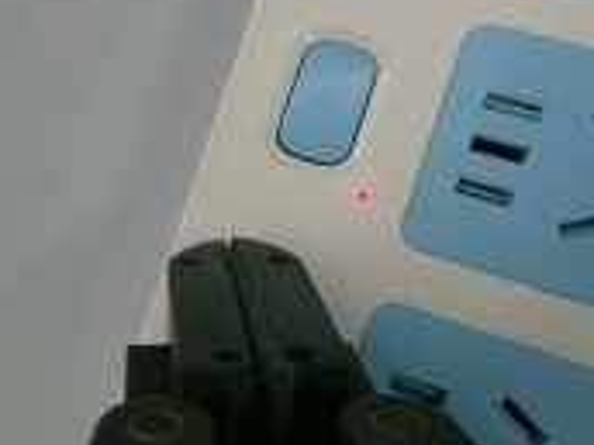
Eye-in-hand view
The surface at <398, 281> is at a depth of 4.4 inches.
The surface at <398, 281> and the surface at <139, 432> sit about 2.1 inches from each other.
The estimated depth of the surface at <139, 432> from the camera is 2.7 inches.
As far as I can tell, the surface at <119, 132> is 5.8 inches from the camera.
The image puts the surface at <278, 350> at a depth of 3.0 inches.
